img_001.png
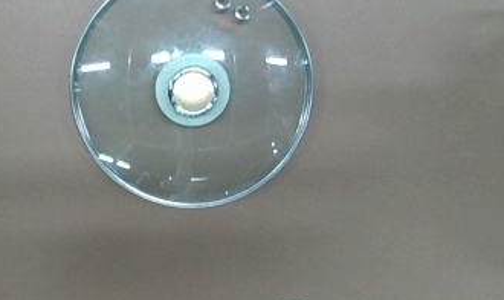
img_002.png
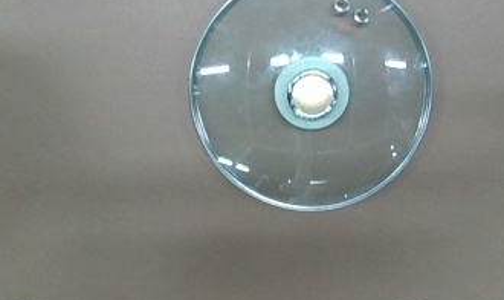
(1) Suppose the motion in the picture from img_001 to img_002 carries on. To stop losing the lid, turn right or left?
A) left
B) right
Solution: B) right
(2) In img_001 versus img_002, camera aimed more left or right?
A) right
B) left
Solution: A) right
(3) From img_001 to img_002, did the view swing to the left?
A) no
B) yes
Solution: B) yes
